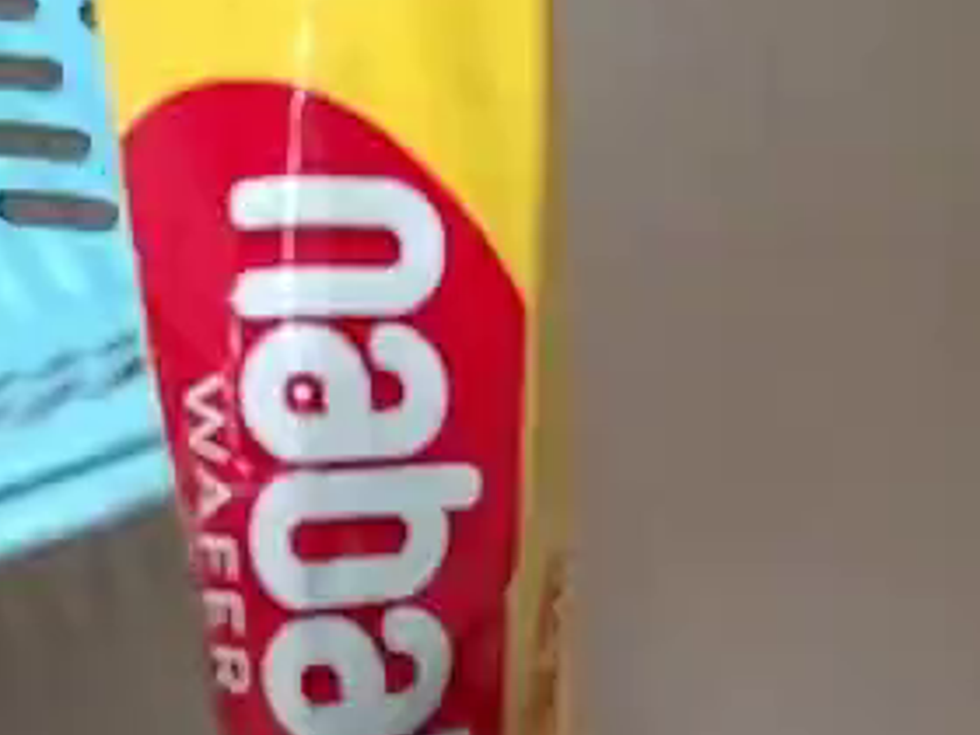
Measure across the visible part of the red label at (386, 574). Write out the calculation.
True size ≈ 2.1 cm
Edges: (204, 602), (512, 556)
Size in the image = √((512 − 204)² + (602 − 556)²) = 311 px
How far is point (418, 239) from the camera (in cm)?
8.3
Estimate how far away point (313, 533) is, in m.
0.086
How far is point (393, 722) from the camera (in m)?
0.094
